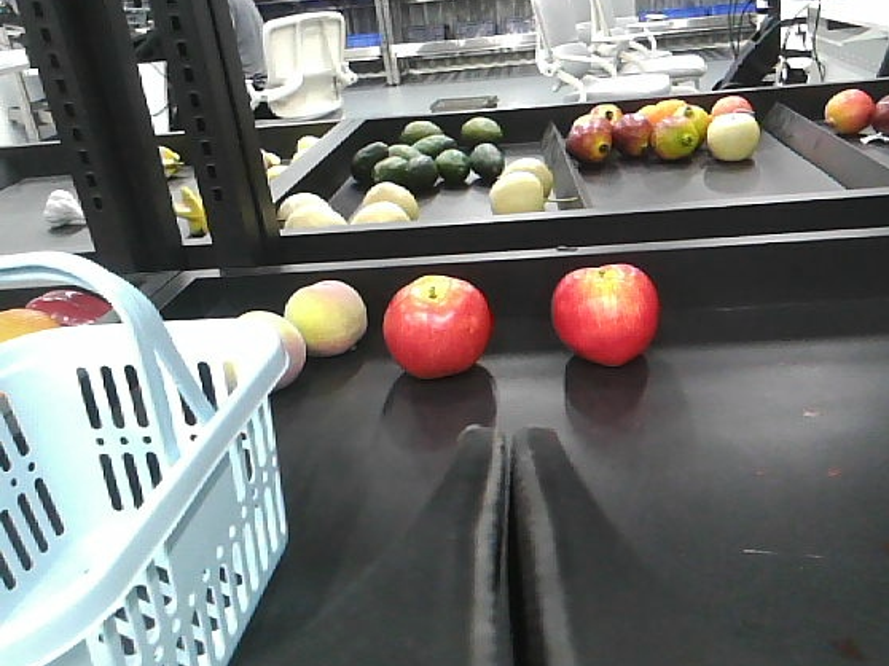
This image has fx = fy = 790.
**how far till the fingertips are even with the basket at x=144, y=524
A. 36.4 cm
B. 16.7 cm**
B.

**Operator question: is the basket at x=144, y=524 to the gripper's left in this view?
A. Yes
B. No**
A.

